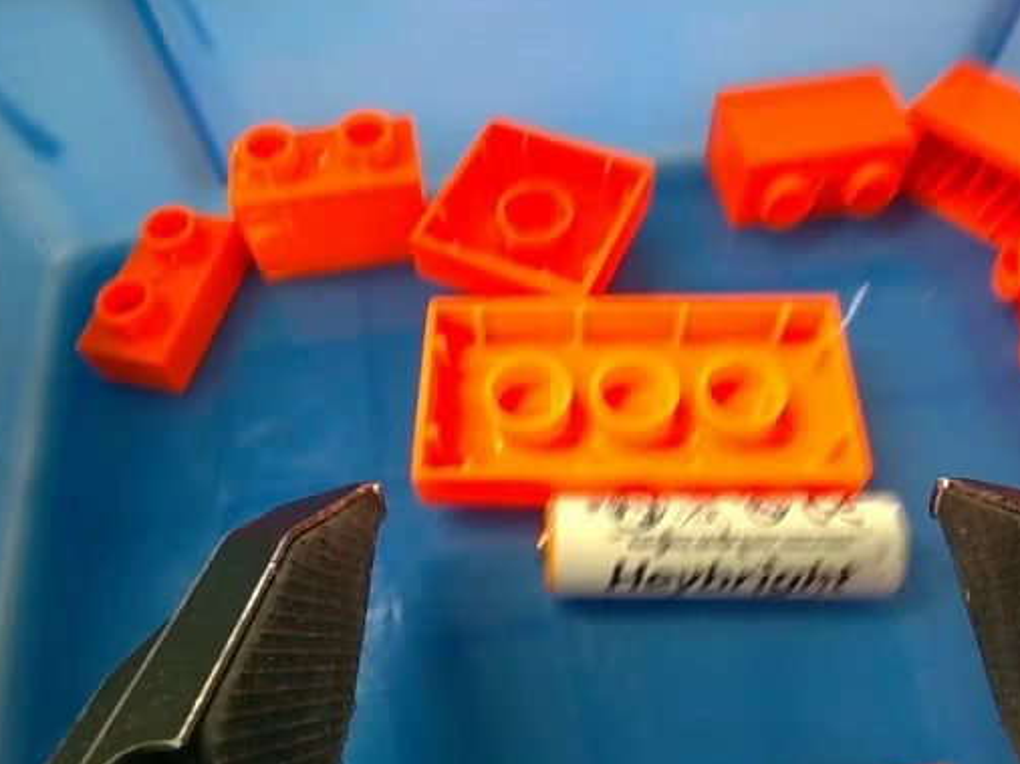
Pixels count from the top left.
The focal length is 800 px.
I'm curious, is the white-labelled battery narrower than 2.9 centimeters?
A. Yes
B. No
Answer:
A
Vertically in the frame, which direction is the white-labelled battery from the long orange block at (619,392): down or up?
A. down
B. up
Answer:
A
